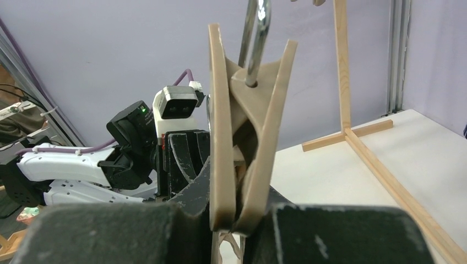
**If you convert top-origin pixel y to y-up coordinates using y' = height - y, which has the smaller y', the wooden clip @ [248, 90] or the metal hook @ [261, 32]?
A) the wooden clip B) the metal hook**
A

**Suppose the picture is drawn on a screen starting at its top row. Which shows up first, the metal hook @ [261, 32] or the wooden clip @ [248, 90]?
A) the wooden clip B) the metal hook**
B

